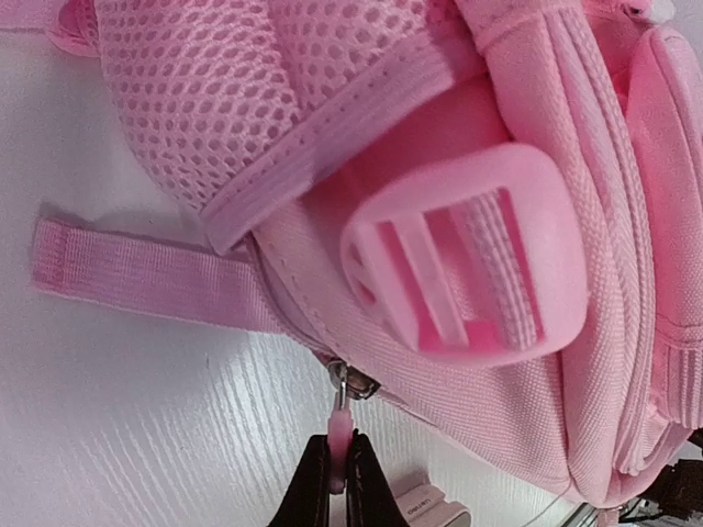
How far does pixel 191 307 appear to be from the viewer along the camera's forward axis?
0.438 feet

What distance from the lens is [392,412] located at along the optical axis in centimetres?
18.2

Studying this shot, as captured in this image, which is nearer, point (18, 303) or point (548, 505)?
point (18, 303)

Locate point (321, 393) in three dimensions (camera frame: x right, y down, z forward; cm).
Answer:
(-1.0, 6.3, 16.3)

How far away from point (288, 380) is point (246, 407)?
0.022m

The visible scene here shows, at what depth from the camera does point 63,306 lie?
111 mm

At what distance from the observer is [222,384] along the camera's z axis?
0.464 feet

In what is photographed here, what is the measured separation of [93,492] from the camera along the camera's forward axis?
112 millimetres

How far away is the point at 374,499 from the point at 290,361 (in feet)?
0.321

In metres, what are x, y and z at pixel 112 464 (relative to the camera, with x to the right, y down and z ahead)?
(-0.095, 0.086, 0.118)

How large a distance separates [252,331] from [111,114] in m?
0.104

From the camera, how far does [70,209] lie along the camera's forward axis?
0.112 metres

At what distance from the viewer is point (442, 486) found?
20.4 centimetres

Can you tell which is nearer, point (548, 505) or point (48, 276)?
point (48, 276)

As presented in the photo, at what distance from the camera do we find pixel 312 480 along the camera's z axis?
0.225 ft

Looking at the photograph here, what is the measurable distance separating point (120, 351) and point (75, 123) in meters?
0.089

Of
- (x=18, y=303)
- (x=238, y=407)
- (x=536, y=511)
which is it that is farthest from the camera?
(x=536, y=511)
